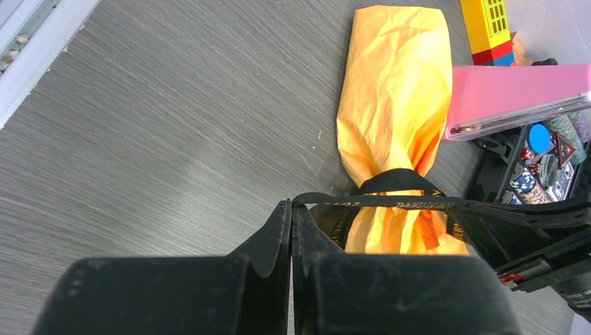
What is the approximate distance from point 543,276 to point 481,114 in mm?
179

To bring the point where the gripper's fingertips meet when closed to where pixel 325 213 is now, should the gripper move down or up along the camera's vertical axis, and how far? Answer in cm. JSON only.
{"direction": "down", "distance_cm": 3.6}

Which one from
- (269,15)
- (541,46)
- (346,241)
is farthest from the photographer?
(541,46)

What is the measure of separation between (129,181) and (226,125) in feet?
0.34

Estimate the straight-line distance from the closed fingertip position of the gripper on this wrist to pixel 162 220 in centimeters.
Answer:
18.3

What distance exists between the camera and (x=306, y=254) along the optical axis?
80 millimetres

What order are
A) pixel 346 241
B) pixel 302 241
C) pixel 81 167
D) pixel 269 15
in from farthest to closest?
pixel 346 241 → pixel 269 15 → pixel 81 167 → pixel 302 241

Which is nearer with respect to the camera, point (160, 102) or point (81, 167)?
point (81, 167)

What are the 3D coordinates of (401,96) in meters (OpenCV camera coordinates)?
(0.113, -0.077, 0.323)

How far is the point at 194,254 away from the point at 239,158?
0.346ft

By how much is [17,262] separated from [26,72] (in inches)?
5.88

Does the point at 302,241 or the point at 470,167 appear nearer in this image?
the point at 302,241

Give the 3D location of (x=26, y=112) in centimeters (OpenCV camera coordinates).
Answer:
(-21.0, -4.4, 23.3)

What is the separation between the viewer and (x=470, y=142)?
0.51 m

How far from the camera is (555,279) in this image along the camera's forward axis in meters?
0.26

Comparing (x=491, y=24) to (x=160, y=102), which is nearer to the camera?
(x=160, y=102)

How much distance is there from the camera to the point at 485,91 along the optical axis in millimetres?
341

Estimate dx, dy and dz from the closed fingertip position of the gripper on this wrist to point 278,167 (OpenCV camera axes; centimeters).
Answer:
(-1.6, -2.0, 18.9)

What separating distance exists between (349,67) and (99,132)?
0.885 feet

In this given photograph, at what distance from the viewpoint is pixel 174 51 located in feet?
0.93

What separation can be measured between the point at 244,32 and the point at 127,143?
16.2 centimetres

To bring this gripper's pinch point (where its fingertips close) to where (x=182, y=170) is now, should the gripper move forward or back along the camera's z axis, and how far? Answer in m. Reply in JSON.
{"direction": "forward", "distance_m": 0.140}

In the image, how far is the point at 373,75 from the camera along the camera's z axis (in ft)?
1.10

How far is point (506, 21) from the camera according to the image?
49.7 centimetres

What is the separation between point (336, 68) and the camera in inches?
14.69

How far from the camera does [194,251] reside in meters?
0.30

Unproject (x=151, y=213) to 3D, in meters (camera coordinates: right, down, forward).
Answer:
(-0.133, 0.041, 0.277)
